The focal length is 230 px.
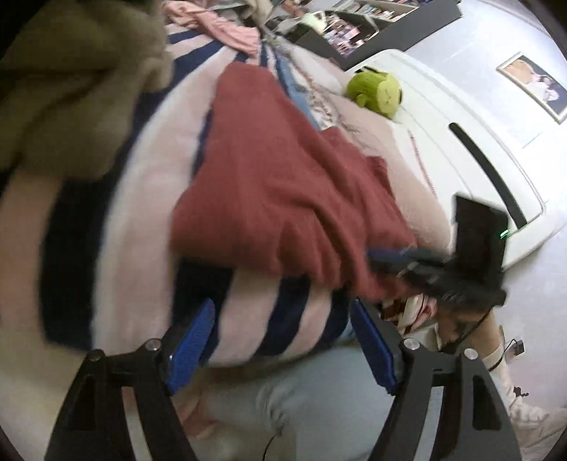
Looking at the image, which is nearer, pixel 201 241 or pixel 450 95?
pixel 201 241

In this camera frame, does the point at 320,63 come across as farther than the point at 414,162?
Yes

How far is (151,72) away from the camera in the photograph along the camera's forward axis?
0.10m

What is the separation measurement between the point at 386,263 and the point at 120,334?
8.57 inches

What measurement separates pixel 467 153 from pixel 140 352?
1039mm

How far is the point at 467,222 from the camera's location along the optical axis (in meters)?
0.19

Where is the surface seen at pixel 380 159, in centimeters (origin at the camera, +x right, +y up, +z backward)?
(19.2, 14.2, -39.8)

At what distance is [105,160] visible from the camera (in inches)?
2.92

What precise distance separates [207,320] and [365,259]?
0.522 ft

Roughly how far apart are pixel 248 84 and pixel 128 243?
8.50 inches

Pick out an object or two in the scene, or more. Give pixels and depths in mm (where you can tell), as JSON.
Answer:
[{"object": "green plush toy", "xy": [376, 92], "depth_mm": 686}, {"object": "pink-and-navy striped blanket", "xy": [146, 198], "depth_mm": 99}, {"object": "white headboard", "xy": [468, 147]}]

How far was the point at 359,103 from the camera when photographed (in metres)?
0.70

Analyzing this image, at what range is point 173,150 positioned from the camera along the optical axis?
0.417 feet

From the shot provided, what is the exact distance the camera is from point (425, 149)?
77.0 cm

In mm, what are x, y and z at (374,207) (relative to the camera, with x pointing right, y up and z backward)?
(99, 26, -231)

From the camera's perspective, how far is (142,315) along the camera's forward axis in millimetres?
83

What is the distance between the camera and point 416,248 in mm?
252

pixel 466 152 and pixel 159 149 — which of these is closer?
pixel 159 149
